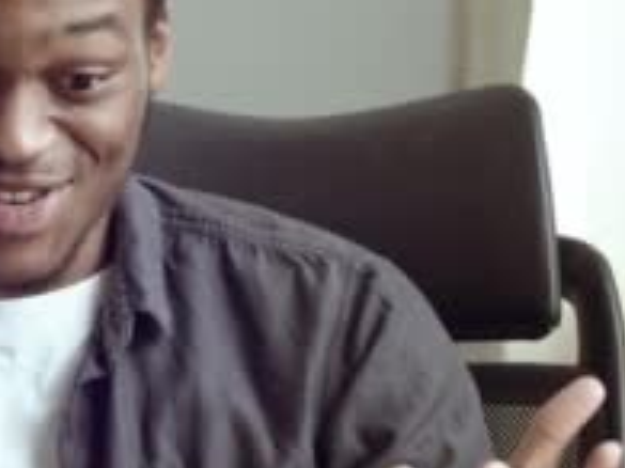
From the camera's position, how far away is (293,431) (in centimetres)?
138

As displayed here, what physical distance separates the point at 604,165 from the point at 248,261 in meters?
1.81

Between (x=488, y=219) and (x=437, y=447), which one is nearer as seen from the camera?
(x=437, y=447)

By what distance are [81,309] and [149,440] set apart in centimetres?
8

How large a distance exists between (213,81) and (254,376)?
10.1ft

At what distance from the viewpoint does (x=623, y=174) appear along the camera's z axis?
3.21 m

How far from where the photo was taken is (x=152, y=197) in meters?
1.47

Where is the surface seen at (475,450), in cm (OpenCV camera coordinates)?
(9, 12, 142)

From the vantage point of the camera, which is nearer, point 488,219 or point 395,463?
point 395,463

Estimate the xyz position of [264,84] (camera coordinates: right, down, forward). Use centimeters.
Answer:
(-8, -26, 450)

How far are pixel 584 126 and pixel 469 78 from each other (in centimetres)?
86

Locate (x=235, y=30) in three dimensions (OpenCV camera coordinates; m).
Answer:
(-0.14, -0.36, 4.50)

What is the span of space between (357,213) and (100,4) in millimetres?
466

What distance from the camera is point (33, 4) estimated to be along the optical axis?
128 cm

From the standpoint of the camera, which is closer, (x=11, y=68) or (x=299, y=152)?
(x=11, y=68)

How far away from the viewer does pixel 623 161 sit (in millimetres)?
3215

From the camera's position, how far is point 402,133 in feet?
5.74

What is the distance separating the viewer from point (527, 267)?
1.71 meters

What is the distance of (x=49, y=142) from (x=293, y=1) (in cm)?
323

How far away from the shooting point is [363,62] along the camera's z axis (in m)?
4.49

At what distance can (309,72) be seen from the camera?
14.8 ft
